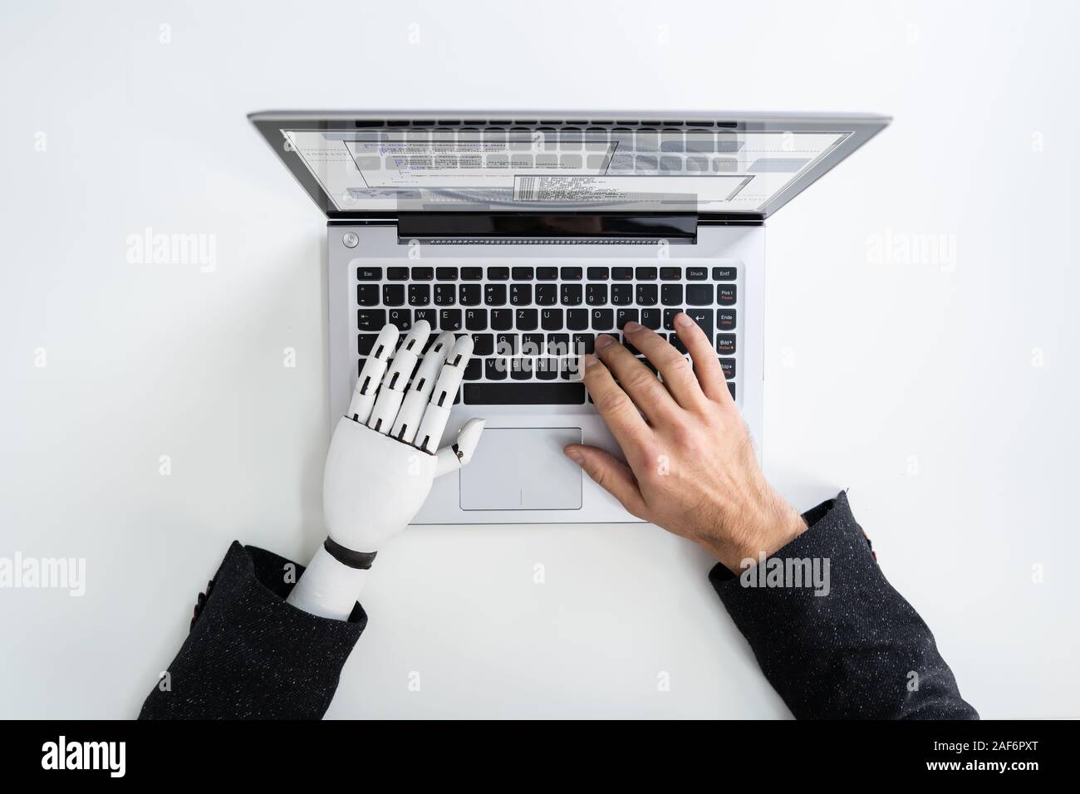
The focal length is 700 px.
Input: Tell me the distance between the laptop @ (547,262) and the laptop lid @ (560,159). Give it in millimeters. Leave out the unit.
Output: 112
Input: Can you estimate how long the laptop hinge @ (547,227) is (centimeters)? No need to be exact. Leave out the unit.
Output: 21
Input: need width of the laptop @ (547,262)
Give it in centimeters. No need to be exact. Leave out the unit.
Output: 29
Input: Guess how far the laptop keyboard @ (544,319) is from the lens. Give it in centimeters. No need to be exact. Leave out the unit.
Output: 50
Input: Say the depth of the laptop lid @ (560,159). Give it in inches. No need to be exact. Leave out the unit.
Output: 15
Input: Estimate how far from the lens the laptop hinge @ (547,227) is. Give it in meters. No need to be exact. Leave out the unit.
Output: 0.49
